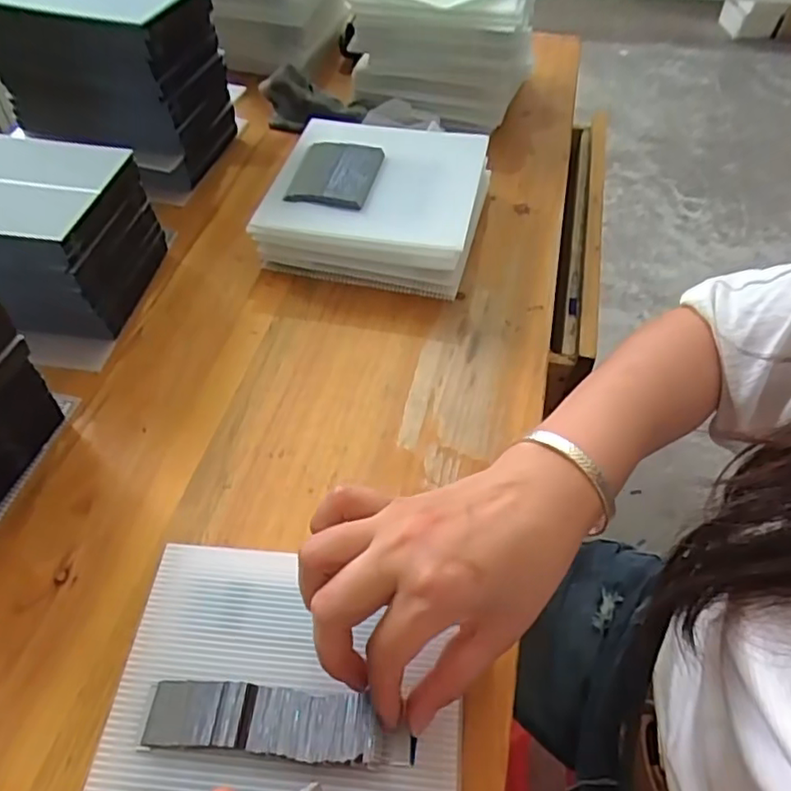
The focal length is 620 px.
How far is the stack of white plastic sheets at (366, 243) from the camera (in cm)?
51.9
